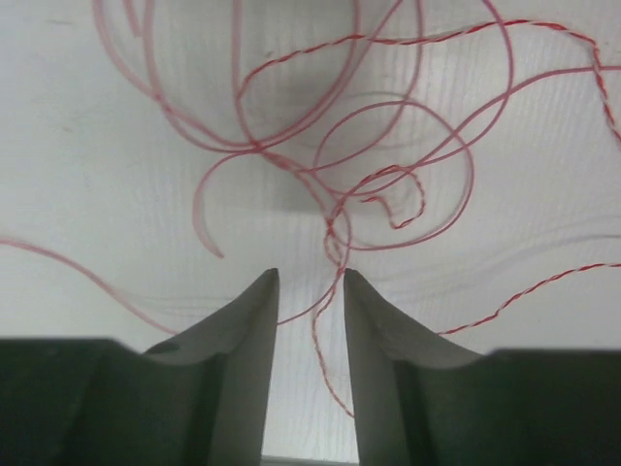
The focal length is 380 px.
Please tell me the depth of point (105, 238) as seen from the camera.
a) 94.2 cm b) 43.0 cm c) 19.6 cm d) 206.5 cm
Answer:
c)
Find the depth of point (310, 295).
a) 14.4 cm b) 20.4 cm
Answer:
b)
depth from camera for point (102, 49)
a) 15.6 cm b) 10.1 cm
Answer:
a)
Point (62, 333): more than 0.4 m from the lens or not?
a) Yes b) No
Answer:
b)
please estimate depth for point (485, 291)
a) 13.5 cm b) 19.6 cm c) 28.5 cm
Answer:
b)
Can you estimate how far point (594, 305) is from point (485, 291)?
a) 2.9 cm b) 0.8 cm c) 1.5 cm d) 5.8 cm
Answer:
d)
